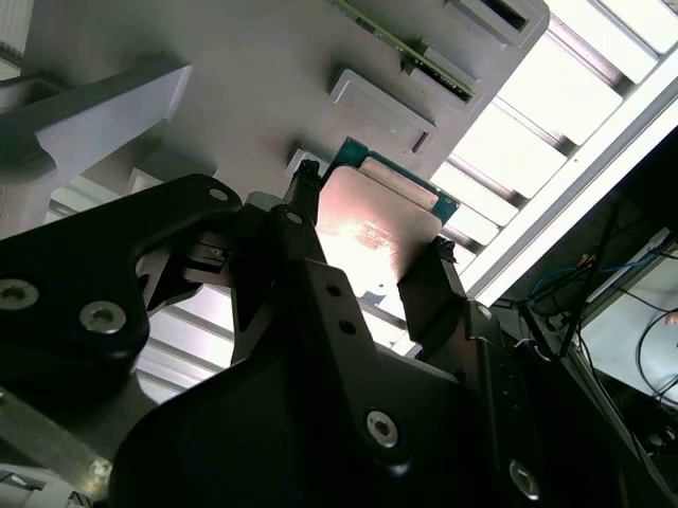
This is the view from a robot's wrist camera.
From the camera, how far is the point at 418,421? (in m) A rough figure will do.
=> 0.07 m
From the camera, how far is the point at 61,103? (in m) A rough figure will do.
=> 0.13 m
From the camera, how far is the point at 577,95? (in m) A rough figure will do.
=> 0.23 m
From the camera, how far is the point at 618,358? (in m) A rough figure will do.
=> 1.30 m
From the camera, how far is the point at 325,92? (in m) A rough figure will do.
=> 0.22 m
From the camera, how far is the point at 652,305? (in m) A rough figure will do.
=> 1.18 m
